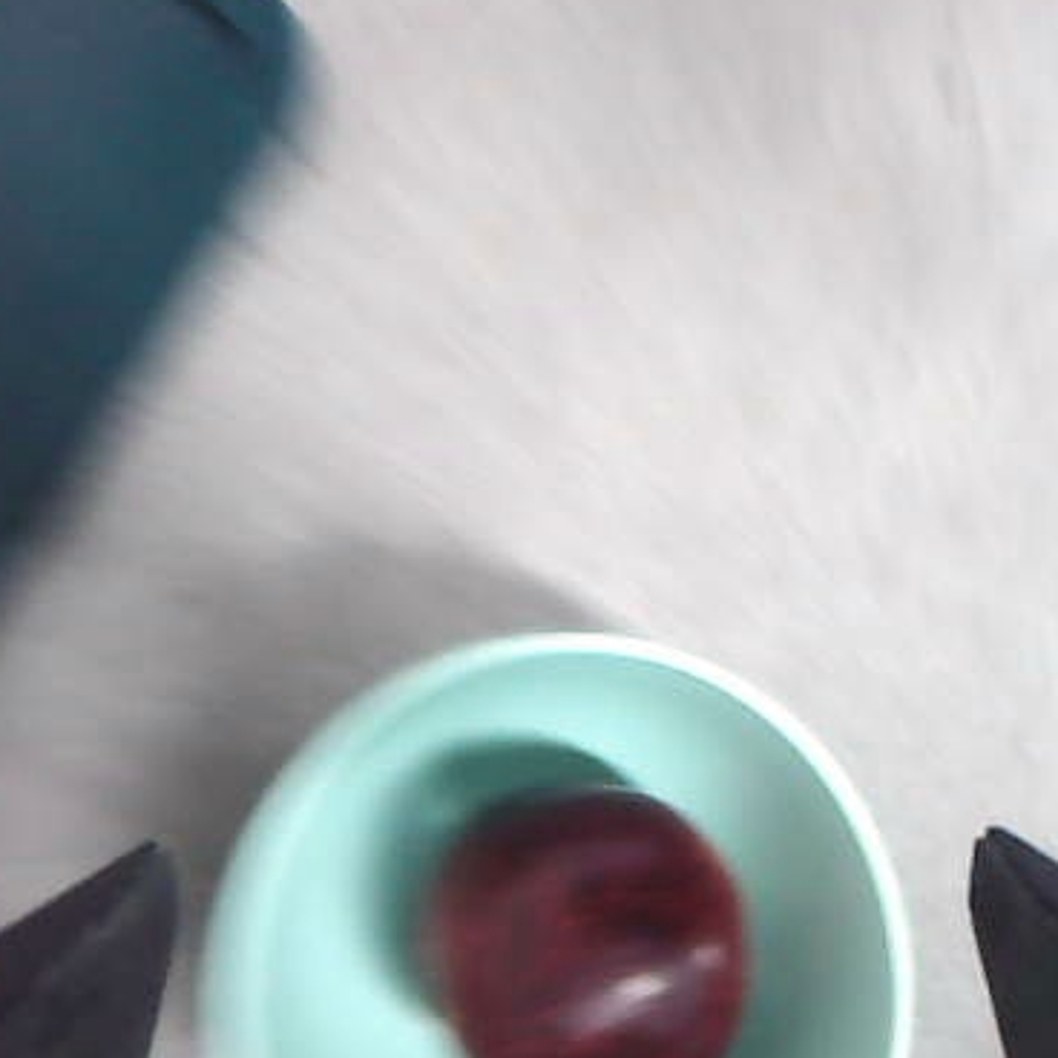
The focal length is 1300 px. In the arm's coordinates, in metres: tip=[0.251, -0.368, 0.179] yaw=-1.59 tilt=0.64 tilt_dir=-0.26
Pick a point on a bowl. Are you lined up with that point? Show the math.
Bowl: at (294, 941)
Going straight down, the gripper lands at: (474, 888)
Offset right in the image ≈ -0.032 m
Offset up in the image ≈ -0.009 m
Image right, in the arm's axes = (cos(yaw), sin(yaw)) = (cos(-1.59), sin(-1.59)) = (-0.019, -1.000)
Image up, in the arm's axes = (-sin(yaw), cos(yaw)) = (1.000, -0.019)
Move = offset right · image right + offset up · image up = -0.032 · (-0.019, -1.000) + (-0.009) · (1.000, -0.019) = (-0.008, 0.032) m
Target = tip + move = (0.251, -0.368) + (-0.008, 0.032) = (0.243, -0.336) m
Length of the move = √((-0.008)² + 0.032²) = 0.033 m
Lined up (within 0.02 m)? 0.033 ≥ 0.02, so no
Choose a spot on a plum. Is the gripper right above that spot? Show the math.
Plum: at (593, 950)
Going straight down, the gripper lands at: (474, 888)
Offset right in the image ≈ 0.019 m
Offset up in the image ≈ -0.011 m
Image right, in the arm's axes = (cos(yaw), sin(yaw)) = (cos(-1.59), sin(-1.59)) = (-0.019, -1.000)
Image up, in the arm's axes = (-sin(yaw), cos(yaw)) = (1.000, -0.019)
Move = offset right · image right + offset up · image up = 0.019 · (-0.019, -1.000) + (-0.011) · (1.000, -0.019) = (-0.011, -0.019) m
Target = tip + move = (0.251, -0.368) + (-0.011, -0.019) = (0.240, -0.387) m
Length of the move = √((-0.011)² + (-0.019)²) = 0.022 m
Lined up (within 0.02 m)? 0.022 ≥ 0.02, so no
